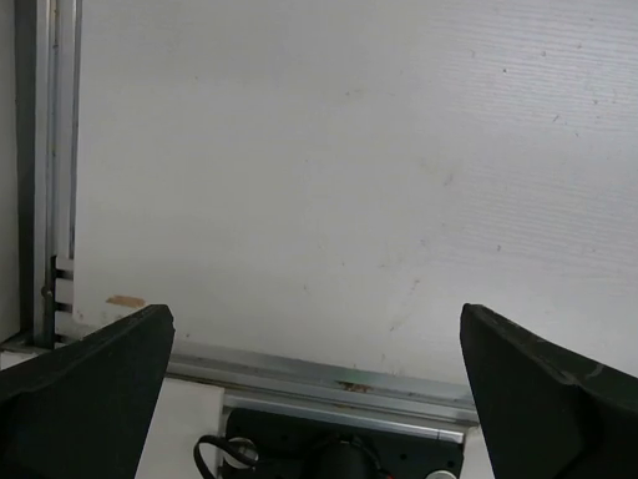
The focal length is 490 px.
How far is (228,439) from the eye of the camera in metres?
0.408

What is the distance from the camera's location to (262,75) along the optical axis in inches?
13.97

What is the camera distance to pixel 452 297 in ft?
1.218

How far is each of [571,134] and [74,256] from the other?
1.281 ft

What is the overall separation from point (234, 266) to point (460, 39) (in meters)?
0.232

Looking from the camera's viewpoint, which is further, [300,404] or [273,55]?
[300,404]

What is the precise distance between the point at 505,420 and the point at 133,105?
1.127ft

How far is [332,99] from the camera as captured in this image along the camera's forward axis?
354mm

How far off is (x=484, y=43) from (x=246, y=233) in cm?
21.8

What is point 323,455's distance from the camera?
366 millimetres

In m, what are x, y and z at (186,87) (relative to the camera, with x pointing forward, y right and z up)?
(0.361, -0.096, 0.110)

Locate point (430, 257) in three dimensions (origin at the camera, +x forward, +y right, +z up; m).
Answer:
(0.367, 0.085, -0.014)

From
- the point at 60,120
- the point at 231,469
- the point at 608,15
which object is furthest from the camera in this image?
the point at 231,469

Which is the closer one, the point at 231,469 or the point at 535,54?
the point at 535,54

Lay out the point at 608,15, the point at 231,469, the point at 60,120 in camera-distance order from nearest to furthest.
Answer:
1. the point at 608,15
2. the point at 60,120
3. the point at 231,469

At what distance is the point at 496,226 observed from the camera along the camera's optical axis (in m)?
0.358

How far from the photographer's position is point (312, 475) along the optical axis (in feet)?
1.148

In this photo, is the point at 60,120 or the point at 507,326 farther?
the point at 60,120

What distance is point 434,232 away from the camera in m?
0.364

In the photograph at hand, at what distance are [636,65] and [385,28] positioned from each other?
17.4 centimetres

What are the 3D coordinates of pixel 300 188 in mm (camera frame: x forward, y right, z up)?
(367, -13, 37)

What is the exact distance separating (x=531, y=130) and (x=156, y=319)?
301 millimetres

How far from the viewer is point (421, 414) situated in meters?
0.392
